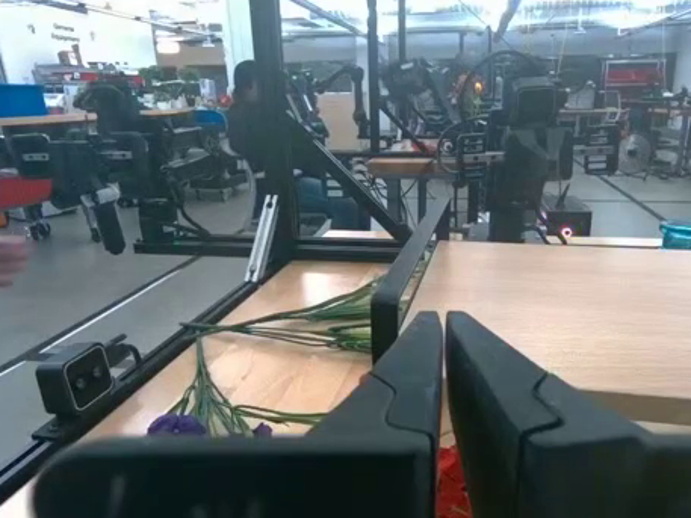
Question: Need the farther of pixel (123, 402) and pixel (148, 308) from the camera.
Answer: Pixel (148, 308).

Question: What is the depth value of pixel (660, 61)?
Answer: 364.1 cm.

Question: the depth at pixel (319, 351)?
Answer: 52.1 cm.

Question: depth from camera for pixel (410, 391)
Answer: 6.7 cm.

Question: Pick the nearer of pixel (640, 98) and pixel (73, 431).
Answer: Pixel (73, 431).

